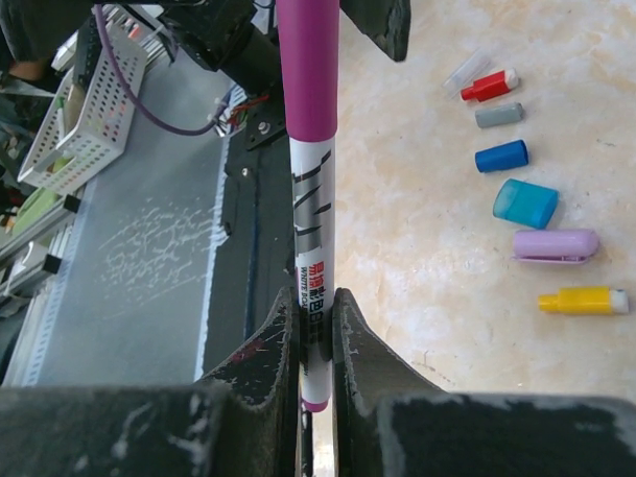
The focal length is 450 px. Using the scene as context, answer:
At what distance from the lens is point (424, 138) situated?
358 millimetres

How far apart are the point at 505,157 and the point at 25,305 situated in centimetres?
82.5

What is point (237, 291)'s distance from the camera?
0.419 metres

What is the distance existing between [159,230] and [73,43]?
0.996m

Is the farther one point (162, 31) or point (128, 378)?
point (162, 31)

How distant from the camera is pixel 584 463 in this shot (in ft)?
0.102

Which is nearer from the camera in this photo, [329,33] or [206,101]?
[329,33]

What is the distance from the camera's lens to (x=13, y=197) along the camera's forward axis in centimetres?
323.7

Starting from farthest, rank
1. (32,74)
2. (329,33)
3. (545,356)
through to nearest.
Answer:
(32,74)
(545,356)
(329,33)

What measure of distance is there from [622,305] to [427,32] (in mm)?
298

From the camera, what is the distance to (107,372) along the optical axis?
0.512 meters

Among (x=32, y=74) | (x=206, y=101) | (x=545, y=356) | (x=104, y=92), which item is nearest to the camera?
(x=545, y=356)

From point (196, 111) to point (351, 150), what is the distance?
0.337m

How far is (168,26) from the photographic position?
44.9 centimetres

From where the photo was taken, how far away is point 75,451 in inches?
1.28

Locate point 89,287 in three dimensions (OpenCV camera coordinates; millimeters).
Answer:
(-318, 68, 638)

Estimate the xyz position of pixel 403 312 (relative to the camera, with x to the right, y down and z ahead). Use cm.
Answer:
(5.8, 5.0, 30.6)

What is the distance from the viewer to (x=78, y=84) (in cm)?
76.5

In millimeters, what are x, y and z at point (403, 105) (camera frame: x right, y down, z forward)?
(75, -115, 389)

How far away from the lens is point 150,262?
55.2 cm

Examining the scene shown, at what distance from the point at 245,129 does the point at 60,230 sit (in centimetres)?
49.8

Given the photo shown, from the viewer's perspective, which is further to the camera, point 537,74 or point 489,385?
point 537,74

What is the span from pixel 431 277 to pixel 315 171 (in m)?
0.218
